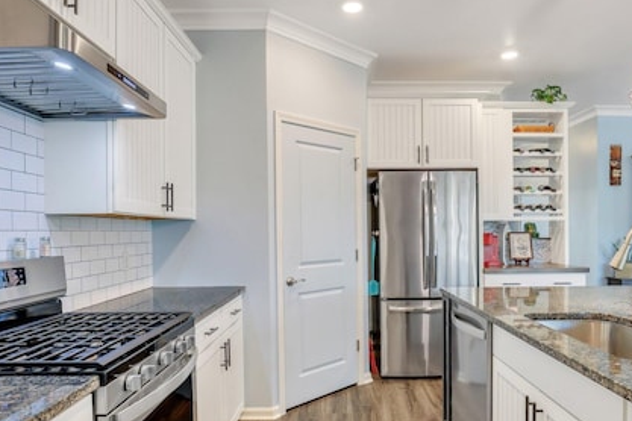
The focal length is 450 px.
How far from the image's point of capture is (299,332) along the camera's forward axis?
308cm

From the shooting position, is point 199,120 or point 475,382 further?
point 199,120

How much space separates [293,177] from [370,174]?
1.28 meters

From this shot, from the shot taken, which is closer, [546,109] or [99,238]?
[99,238]

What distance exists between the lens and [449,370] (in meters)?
2.47

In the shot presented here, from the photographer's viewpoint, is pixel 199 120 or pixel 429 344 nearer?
pixel 199 120

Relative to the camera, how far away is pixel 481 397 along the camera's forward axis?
2.00 metres

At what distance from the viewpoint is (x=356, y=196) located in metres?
3.52

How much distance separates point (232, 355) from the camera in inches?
103

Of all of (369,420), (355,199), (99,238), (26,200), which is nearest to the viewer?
(26,200)

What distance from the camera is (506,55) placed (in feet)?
12.2

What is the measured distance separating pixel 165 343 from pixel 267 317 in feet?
4.63

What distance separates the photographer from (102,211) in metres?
1.98

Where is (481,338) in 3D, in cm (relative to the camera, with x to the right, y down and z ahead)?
(76, 59, 200)

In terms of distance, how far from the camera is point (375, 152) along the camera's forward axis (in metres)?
3.95

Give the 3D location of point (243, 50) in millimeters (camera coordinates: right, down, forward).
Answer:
(-467, -1034, 3051)

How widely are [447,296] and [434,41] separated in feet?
6.55

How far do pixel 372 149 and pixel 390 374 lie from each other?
1.93 meters

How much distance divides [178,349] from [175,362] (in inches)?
2.3

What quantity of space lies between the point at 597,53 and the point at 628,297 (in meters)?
2.33

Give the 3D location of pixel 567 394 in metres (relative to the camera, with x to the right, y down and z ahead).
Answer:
(0.75, 0.55, 1.27)

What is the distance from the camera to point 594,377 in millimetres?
1090

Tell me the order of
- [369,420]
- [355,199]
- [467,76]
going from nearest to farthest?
[369,420]
[355,199]
[467,76]
